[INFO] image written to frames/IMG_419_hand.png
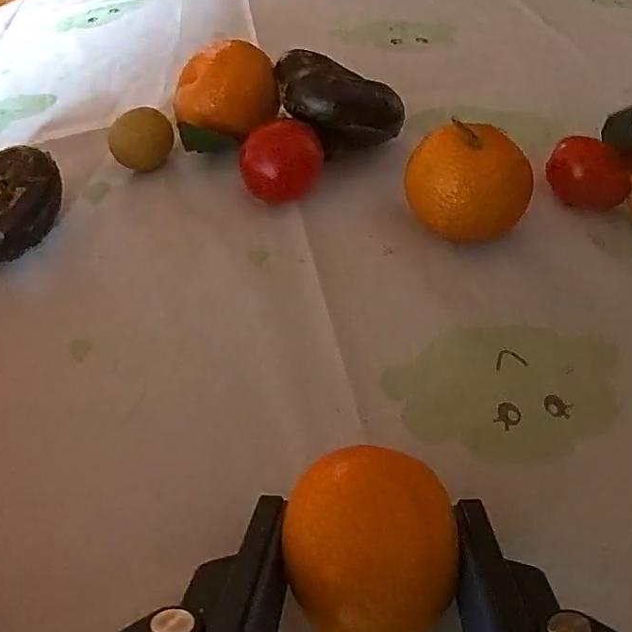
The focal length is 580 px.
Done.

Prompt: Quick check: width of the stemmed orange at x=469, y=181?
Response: 3.9 centimeters.

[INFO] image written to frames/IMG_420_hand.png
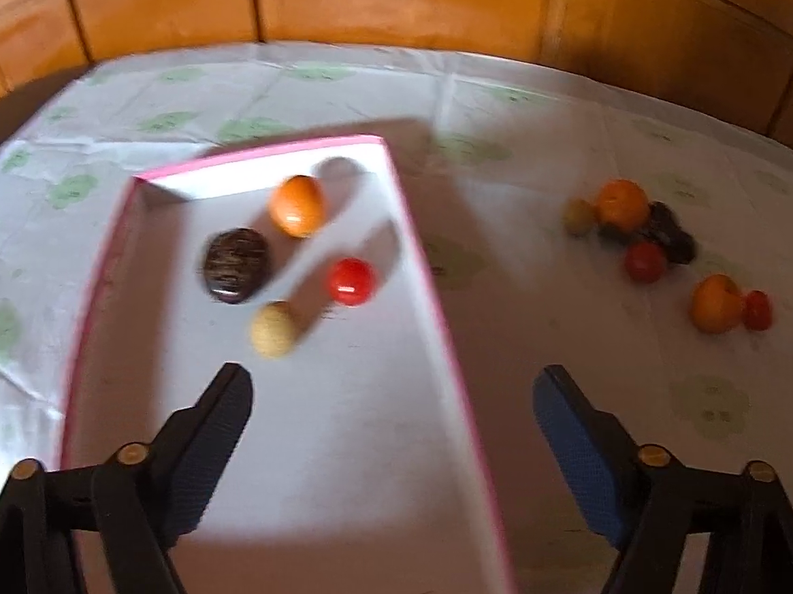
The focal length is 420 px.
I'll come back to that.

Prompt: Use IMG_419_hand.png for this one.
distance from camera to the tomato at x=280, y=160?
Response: 17.4 centimeters.

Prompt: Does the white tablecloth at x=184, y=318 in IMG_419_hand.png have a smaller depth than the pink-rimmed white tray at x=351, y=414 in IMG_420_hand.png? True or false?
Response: True.

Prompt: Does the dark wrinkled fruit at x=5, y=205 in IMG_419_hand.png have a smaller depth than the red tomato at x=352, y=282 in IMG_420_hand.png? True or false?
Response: True.

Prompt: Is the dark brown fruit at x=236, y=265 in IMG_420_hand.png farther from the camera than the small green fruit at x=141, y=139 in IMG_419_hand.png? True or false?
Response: True.

